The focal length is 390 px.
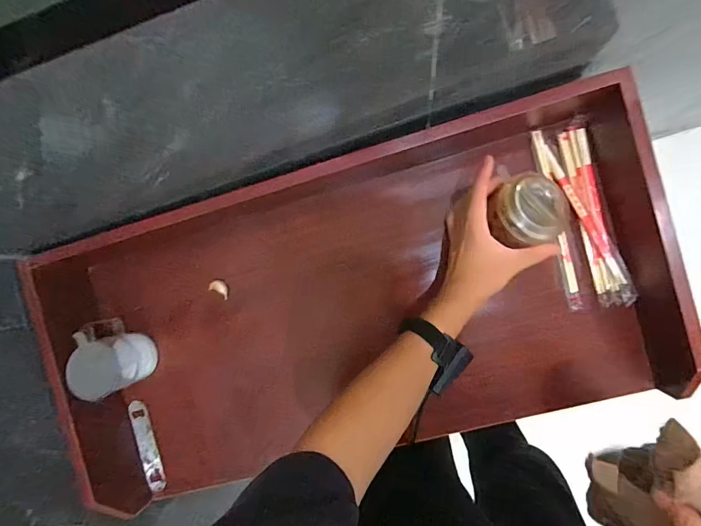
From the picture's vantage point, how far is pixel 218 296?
64.4 cm

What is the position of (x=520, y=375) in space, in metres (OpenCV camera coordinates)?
(0.251, 0.166, 0.563)

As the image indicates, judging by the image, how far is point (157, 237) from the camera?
57.8 centimetres

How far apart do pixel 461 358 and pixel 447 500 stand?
0.248 m

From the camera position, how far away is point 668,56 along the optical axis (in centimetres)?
130.9

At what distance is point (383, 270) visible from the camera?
627 millimetres

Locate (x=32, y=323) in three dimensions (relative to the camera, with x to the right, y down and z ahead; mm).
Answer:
(-464, 90, 596)

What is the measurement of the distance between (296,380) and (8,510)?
0.395 m

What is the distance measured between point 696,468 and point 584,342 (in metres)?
0.285

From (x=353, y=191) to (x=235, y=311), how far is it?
0.273 metres

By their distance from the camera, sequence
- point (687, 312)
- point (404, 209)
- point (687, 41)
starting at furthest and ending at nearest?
point (687, 41), point (404, 209), point (687, 312)

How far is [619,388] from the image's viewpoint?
53.2 centimetres

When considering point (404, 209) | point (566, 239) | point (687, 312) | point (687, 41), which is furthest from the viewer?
point (687, 41)

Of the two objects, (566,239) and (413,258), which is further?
(413,258)

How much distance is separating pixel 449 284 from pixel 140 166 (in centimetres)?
36.3

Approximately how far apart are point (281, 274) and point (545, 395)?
0.440 m

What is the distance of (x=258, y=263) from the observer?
2.042 ft

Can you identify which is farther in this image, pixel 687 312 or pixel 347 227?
pixel 347 227

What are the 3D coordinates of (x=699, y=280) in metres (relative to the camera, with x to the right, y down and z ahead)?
(1.425, 0.070, 1.541)

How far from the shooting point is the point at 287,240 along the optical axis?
0.621 metres

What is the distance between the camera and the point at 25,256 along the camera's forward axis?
20.98 inches

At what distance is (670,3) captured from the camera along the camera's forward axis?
4.110 ft

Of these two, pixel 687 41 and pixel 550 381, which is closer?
pixel 550 381
